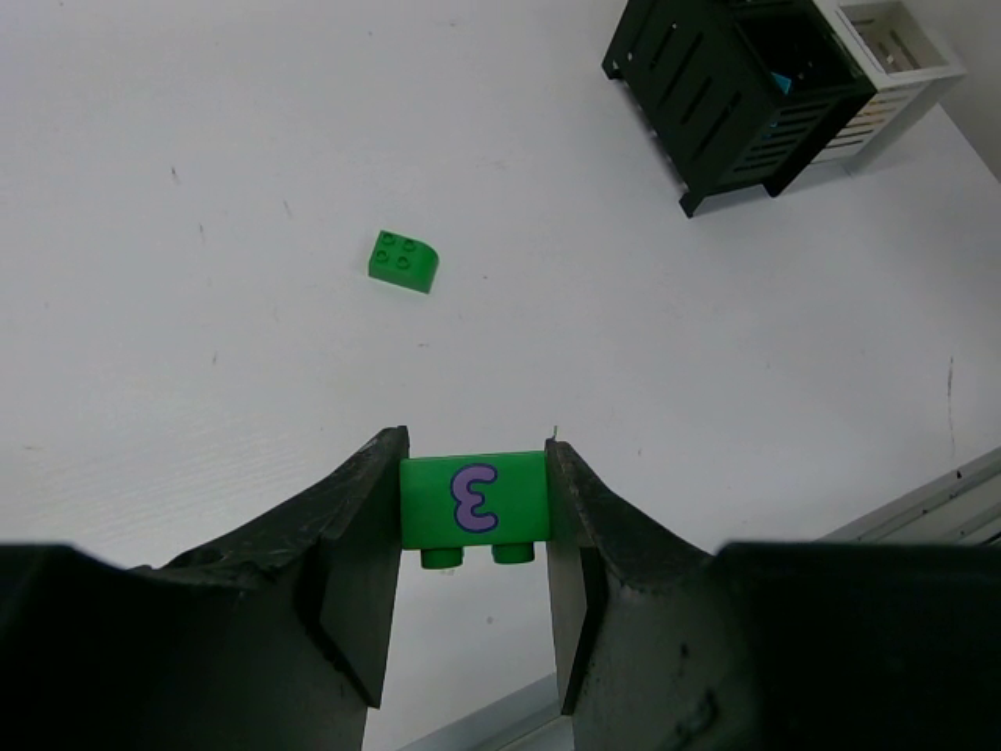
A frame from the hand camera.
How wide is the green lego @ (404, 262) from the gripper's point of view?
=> 4.8 cm
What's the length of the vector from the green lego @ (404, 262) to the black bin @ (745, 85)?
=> 28.4 cm
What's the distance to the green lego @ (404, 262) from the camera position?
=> 45.1 cm
